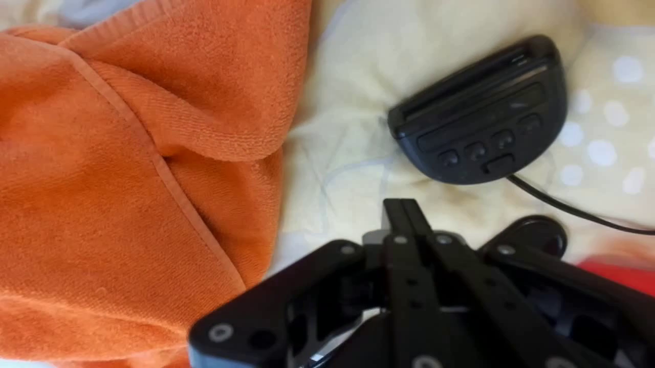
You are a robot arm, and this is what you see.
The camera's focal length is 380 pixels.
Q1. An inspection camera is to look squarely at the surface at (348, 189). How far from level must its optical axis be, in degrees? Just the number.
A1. 90

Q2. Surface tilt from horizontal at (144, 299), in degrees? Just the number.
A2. 79

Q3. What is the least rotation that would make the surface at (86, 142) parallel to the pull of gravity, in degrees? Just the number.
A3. 31

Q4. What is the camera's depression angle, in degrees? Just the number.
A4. 63

